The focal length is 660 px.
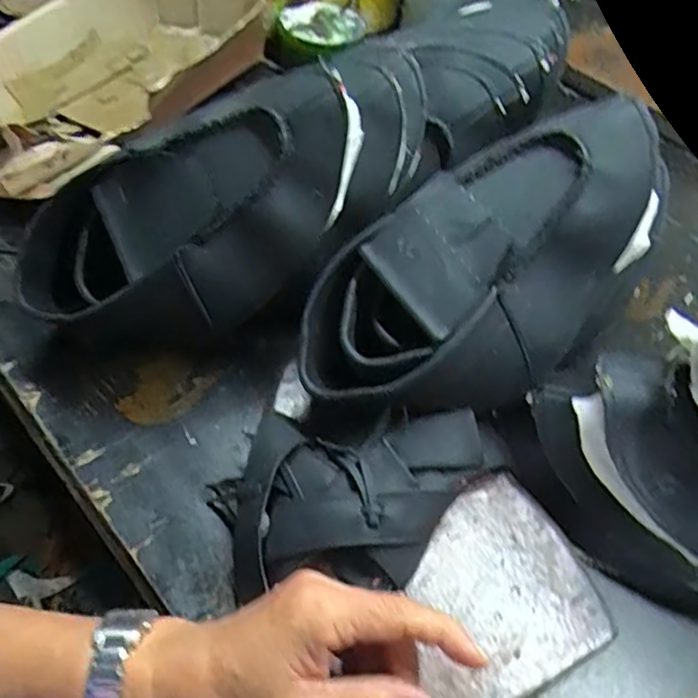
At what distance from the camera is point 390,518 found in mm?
382

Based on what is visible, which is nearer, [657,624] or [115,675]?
[115,675]

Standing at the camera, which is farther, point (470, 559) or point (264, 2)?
point (264, 2)

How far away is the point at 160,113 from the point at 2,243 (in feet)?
0.599

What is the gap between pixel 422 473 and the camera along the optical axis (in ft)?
1.328

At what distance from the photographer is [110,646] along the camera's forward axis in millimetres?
314

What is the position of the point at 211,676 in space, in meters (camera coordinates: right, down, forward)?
(-0.061, 0.146, 0.292)

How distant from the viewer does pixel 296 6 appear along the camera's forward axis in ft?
2.381

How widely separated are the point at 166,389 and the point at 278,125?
0.676 feet

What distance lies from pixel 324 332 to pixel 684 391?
22.5 cm

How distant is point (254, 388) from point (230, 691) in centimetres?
23.6

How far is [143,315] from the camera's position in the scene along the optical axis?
468mm

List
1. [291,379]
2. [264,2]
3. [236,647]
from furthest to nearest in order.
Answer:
[264,2], [291,379], [236,647]

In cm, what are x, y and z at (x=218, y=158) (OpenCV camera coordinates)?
(-8.7, -12.7, 43.6)

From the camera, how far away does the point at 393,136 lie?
0.465m

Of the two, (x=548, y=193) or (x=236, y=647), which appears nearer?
(x=236, y=647)

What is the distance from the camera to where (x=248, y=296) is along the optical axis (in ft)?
1.547

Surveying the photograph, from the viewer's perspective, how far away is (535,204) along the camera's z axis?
15.89 inches

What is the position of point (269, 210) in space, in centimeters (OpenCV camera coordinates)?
(-5.3, -9.3, 44.0)

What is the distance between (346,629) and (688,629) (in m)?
0.250

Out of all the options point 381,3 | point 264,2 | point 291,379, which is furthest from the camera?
point 381,3

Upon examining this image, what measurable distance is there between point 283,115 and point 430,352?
180mm

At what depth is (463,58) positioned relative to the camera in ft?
1.534
